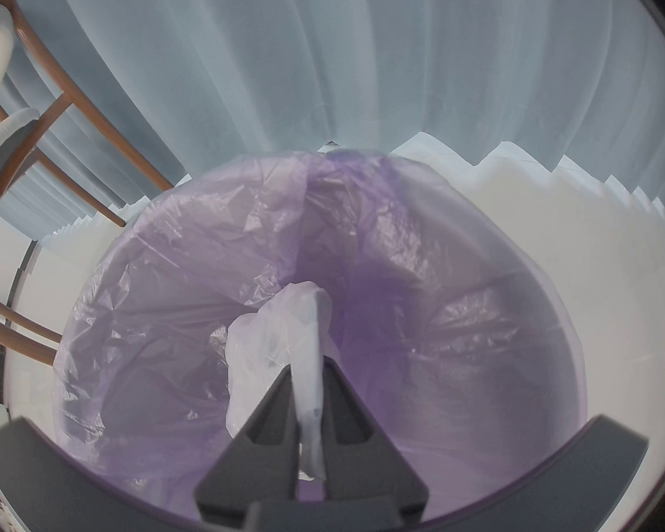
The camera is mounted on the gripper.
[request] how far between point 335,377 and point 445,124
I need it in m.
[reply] 0.454
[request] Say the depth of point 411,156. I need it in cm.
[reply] 41.2
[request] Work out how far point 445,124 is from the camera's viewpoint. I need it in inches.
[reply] 12.8
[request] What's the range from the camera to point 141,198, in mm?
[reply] 492
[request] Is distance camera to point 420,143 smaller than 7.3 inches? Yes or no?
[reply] No.
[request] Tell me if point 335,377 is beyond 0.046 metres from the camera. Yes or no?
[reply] Yes.
